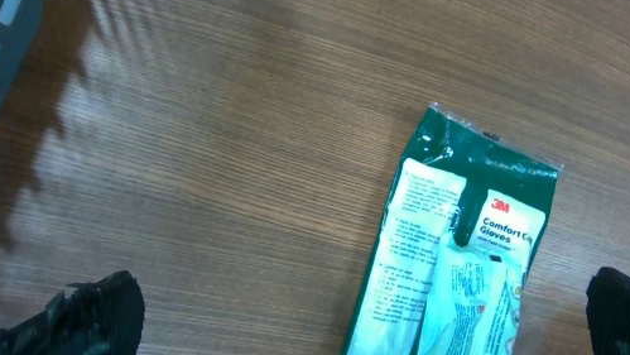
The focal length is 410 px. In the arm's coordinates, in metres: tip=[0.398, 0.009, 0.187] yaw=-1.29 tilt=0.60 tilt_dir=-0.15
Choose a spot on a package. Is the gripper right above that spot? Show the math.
Package: at (470, 187)
Spot straight below the gripper: (295, 218)
Error right in the picture ≈ 0.131 m
Error up in the picture ≈ 0.022 m
Picture right, in the arm's axes = (cos(yaw), sin(yaw)) = (cos(-1.29), sin(-1.29)) = (0.277, -0.961)
Picture up, in the arm's axes = (-sin(yaw), cos(yaw)) = (0.961, 0.277)
Move = error right × picture right + error up × picture up = 0.131 × (0.277, -0.961) + 0.022 × (0.961, 0.277) = (0.057, -0.120) m
Goal = tip + move = (0.398, 0.009) + (0.057, -0.120) = (0.455, -0.111) m
Length of the move = √(0.057² + (-0.120)²) = 0.133 m
Lined up (within 0.02 m)? 0.133 ≥ 0.02, so no
